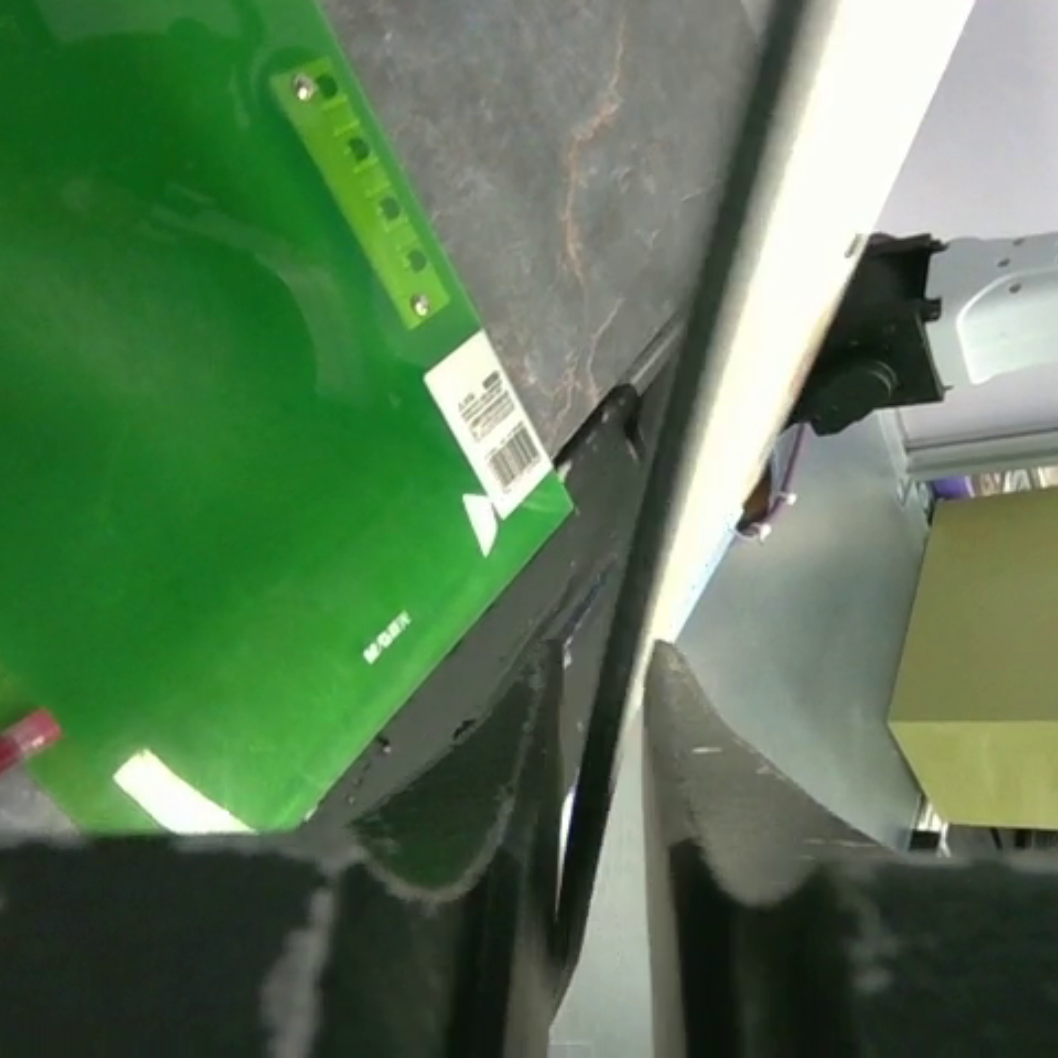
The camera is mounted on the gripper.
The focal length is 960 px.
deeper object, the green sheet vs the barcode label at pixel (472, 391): barcode label
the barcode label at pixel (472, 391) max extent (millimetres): 70
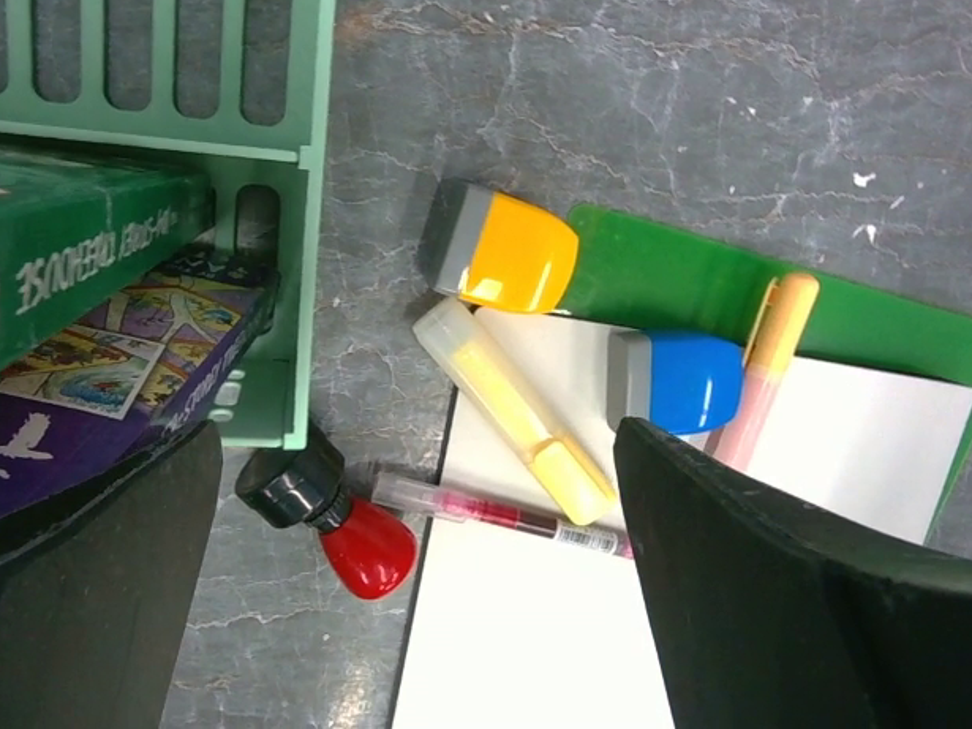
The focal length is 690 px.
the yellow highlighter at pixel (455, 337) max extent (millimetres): 115
